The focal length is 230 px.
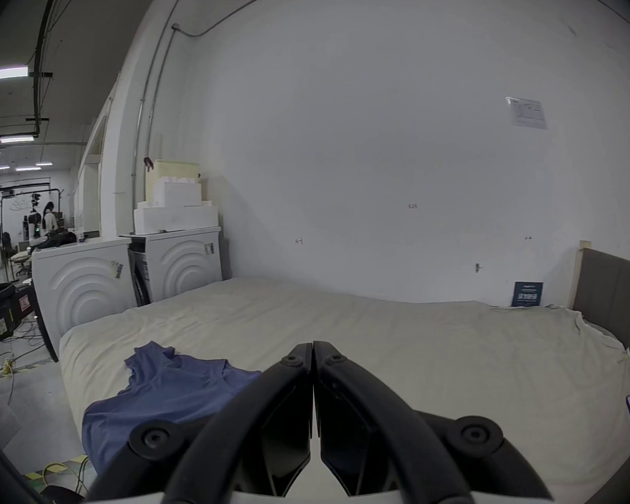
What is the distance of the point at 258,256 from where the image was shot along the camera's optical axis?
4.944ft

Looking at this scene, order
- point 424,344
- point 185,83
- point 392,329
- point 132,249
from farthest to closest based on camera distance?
1. point 185,83
2. point 132,249
3. point 392,329
4. point 424,344

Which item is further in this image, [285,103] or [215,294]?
[285,103]

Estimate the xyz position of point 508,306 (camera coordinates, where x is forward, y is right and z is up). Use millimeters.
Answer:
(825, 961, -280)

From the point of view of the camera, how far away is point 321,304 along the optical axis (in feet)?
3.351

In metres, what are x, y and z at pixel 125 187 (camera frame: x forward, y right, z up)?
(1.460, -1.662, 0.554)

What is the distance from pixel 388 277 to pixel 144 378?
110.1 cm

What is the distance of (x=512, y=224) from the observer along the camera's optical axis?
0.786 metres

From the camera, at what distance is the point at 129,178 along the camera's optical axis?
1.483 meters

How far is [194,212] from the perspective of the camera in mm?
1344

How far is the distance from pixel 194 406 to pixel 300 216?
109.8 cm

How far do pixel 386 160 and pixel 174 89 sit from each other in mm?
2302

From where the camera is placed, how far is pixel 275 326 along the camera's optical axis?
80.3 cm

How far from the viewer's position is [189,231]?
1.266 meters

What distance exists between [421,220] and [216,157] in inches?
61.51

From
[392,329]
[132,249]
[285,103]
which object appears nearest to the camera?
[392,329]

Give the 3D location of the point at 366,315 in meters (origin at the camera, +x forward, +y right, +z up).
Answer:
(0.892, 0.213, -0.262)

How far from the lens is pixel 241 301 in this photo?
103.6cm

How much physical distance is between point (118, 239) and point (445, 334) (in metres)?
1.503

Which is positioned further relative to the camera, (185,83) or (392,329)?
(185,83)

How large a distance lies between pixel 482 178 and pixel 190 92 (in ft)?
8.587

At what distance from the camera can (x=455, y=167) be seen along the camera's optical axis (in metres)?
0.883

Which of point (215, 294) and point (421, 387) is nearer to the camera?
point (421, 387)
